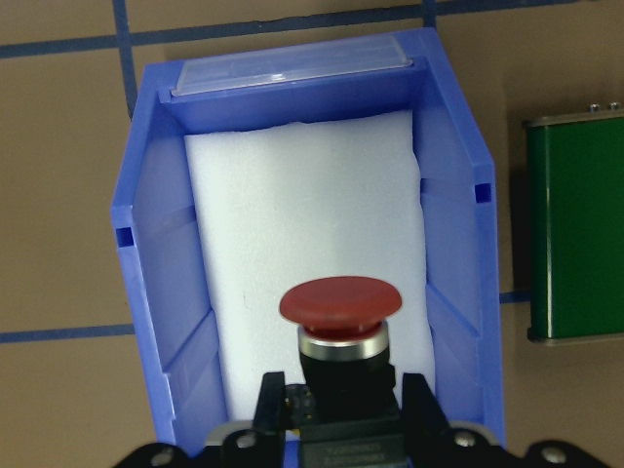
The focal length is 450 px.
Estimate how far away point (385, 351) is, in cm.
15.9
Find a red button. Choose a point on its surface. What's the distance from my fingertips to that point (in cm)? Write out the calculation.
Where the fingertips would meet: pixel (349, 397), depth ≈ 16.0 cm
Red button: pixel (341, 323), depth ≈ 15.3 cm
Ahead = object depth - fingertip depth = 15.3 - 16.0 = -0.7 cm
Right of the fingertips ≈ -0.3 cm
Down from the fingertips ≈ -2.8 cm
Distance = √(ahead² + right² + down²) = √((-0.7)² + (-0.3)² + (-2.8)²) = 2.9 cm
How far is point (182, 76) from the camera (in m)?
0.302
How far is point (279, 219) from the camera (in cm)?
34.0
